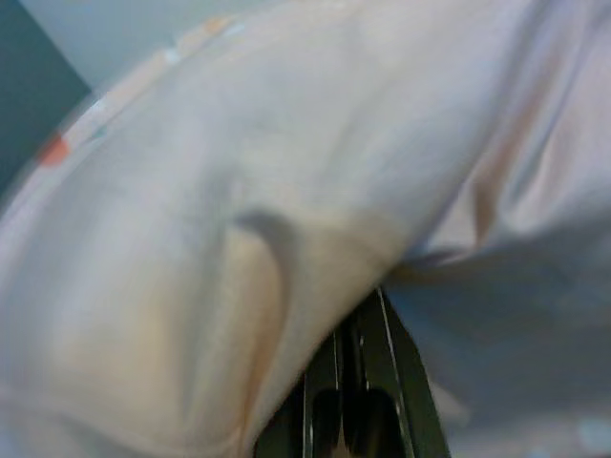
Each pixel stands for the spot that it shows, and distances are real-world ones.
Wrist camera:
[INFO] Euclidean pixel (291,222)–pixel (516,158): 5.2 cm
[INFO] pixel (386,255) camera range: 7.7 cm
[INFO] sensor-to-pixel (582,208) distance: 8.2 cm
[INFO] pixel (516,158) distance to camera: 8.5 cm
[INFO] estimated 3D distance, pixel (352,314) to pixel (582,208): 5.4 cm
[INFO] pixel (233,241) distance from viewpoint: 8.1 cm
